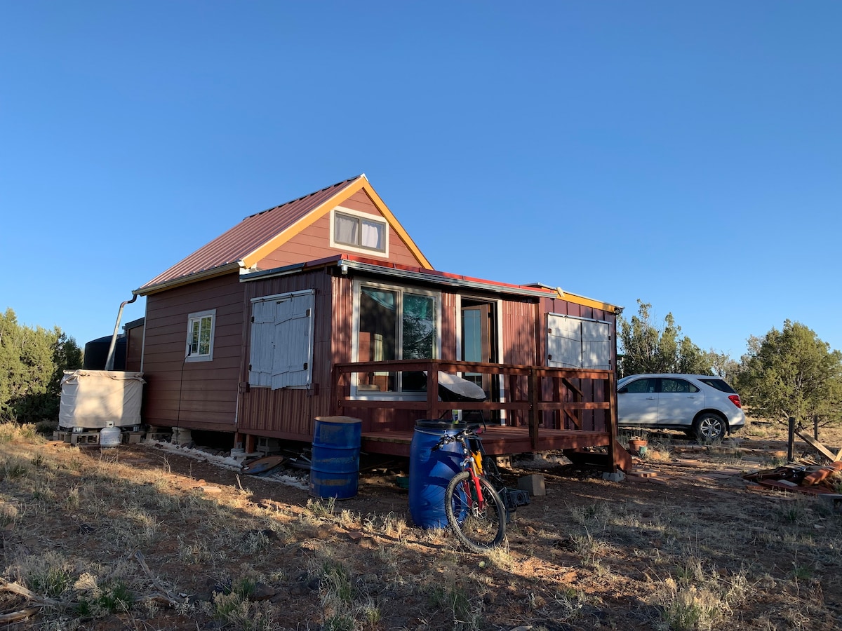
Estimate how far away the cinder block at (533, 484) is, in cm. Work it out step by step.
Opposite edges: (517, 485), (545, 485)
Actual span: about 34.6 cm
Apparent span = 545 - 517 = 28 px
Focal length: about 580 px
Distance from the camera = focal length * actual span / apparent span = 580 * 34.6 / 28 = 716.7 cm
